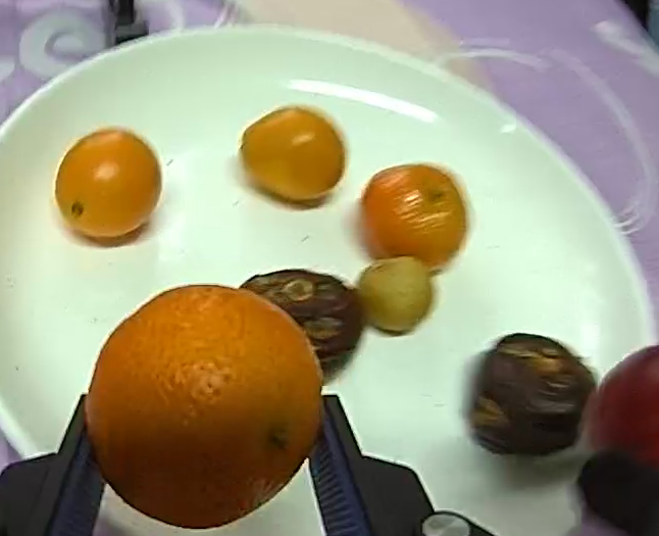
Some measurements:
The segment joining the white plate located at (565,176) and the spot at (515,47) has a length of 14.0cm.
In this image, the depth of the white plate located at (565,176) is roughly 27.1cm.
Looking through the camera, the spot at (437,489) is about 18.8cm away.
